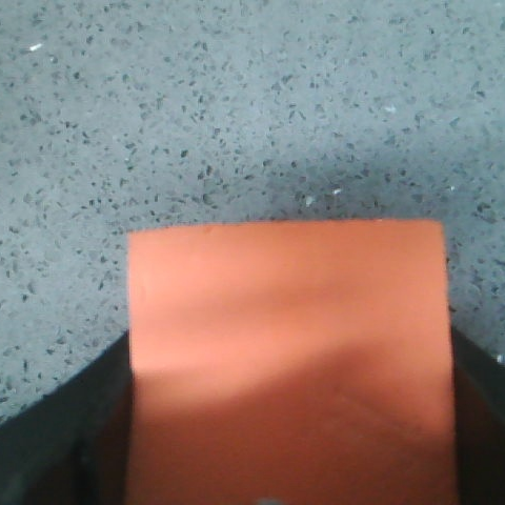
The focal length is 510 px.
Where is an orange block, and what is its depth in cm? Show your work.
Location: (293, 362)
Edge pixels: (132, 362), (451, 362)
Size in pixels = 451 - 132 = 319 px
True size: about 5.6 cm
Distance from the camera = focal length * true size / size in pixels = 510 * 5.6 / 319 = 9.0 cm
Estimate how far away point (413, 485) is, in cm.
8.8
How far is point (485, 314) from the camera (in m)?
0.153
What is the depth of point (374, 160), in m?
0.166
